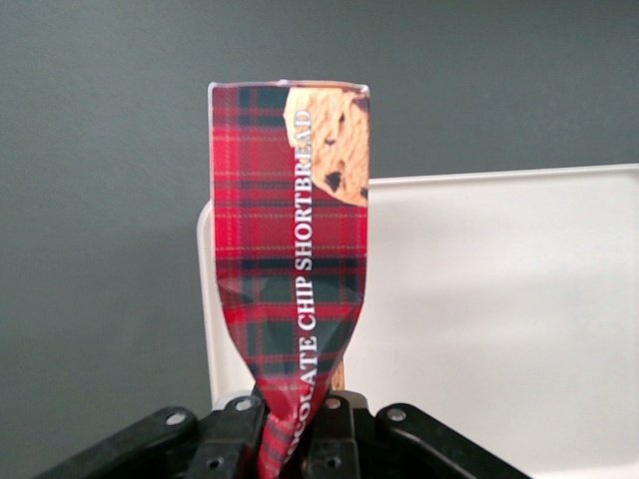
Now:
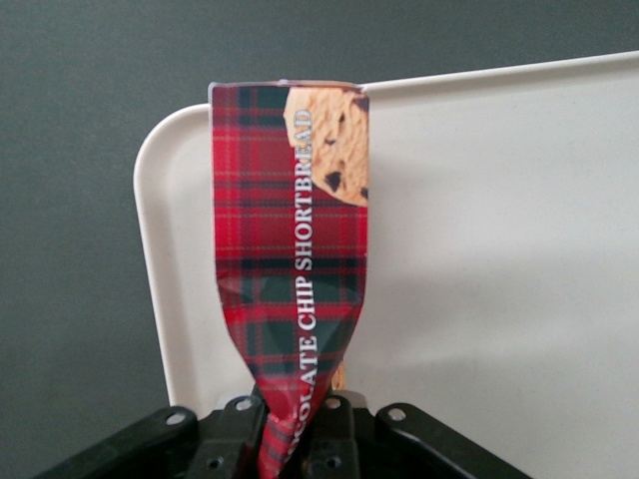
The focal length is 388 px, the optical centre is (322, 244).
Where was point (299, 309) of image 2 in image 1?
moved
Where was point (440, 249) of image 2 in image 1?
[381, 284]
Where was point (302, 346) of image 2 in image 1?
moved
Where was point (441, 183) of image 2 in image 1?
[384, 247]
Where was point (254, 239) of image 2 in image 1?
moved
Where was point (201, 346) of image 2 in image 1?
hidden
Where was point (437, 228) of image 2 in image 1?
[380, 272]
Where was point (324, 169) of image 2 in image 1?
moved
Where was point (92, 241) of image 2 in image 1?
[187, 266]
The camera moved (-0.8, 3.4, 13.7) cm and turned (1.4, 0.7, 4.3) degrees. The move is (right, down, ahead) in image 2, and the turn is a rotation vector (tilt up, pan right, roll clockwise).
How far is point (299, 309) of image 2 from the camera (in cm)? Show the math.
Same point in image 1: it moved, so can't triangulate
Depth by eye ≈ 9.5 cm
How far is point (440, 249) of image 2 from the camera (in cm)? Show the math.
Same point in image 1: (381, 284)
Lens distortion: small
Corrected for the turn = (381, 284) rotated by (-1.4, -0.7, -4.3) degrees = (380, 289)
Parallax in x = 380 - 440 = -60 px
Pixels from centre = 380 - 322 = 58 px
Depth = (focal length · move right - pixels from centre · move ahead) / parallax = (388 · (-0.8) - 58 · 13.7) / (-60) = (-310.4 - 794.6) / (-60) = -1105 / (-60) = 18.4 cm
